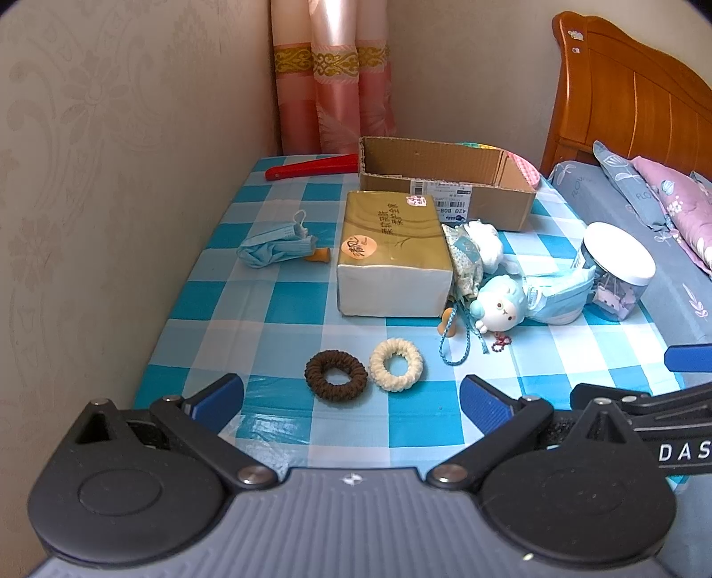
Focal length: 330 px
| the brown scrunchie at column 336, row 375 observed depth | 10 inches |
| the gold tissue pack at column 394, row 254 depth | 11 inches |
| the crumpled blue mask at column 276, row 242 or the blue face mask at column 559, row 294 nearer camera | the blue face mask |
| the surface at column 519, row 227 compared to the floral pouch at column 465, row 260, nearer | the floral pouch at column 465, row 260 |
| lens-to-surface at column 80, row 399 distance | 7 inches |
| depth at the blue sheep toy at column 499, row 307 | 10 inches |
